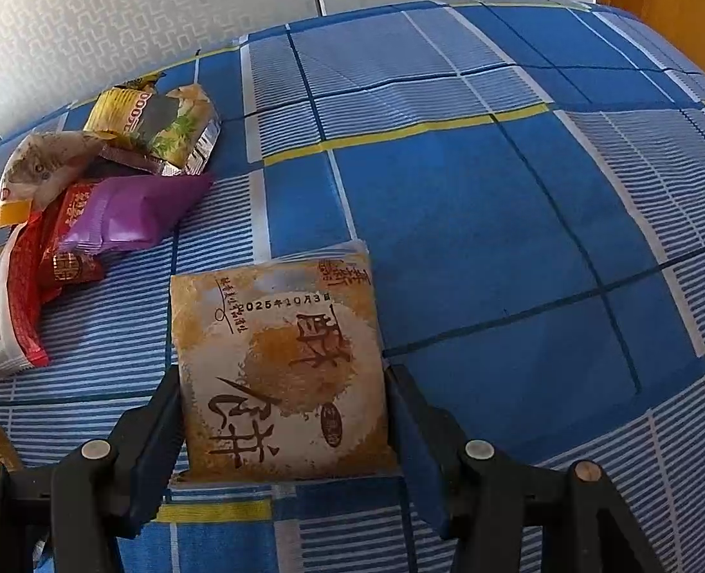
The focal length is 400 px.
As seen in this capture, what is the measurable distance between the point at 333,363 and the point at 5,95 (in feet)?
1.471

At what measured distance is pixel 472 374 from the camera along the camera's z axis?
0.421ft

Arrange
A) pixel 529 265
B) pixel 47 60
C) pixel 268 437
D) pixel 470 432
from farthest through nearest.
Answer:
1. pixel 47 60
2. pixel 529 265
3. pixel 470 432
4. pixel 268 437

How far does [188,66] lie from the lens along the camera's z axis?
0.860 feet

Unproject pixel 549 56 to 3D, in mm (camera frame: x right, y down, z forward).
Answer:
(149, -158, 223)

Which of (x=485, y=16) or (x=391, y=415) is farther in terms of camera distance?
(x=485, y=16)

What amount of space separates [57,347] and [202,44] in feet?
1.023

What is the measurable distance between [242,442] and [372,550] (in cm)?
5.4

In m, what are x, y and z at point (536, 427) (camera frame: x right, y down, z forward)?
(0.063, 0.047, 0.116)

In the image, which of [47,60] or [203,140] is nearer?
[203,140]

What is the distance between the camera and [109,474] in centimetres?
6.2

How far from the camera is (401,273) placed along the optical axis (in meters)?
0.151

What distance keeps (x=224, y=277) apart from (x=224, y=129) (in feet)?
0.432

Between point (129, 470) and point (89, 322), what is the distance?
0.390ft

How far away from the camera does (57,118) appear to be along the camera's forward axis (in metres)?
0.262

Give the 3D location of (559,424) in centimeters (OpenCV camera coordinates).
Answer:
(7.2, 4.7, 11.6)

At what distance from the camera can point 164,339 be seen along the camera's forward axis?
145 mm

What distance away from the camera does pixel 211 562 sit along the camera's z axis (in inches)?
3.98

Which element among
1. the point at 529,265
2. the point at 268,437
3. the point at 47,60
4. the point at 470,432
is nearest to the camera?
the point at 268,437

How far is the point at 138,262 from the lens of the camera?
0.166 meters

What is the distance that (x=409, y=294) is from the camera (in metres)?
0.146

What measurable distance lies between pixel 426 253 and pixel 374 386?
66mm

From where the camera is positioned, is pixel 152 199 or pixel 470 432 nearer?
pixel 470 432
